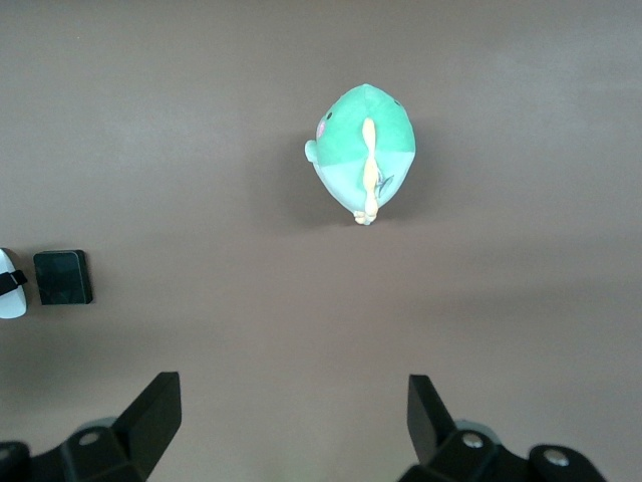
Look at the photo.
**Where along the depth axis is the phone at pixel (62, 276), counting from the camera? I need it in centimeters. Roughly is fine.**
58 cm

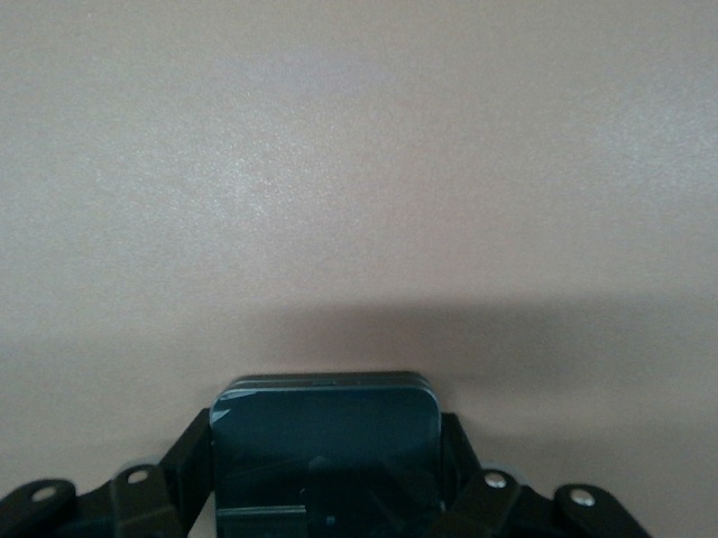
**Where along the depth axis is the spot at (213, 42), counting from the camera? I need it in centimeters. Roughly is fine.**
15 cm

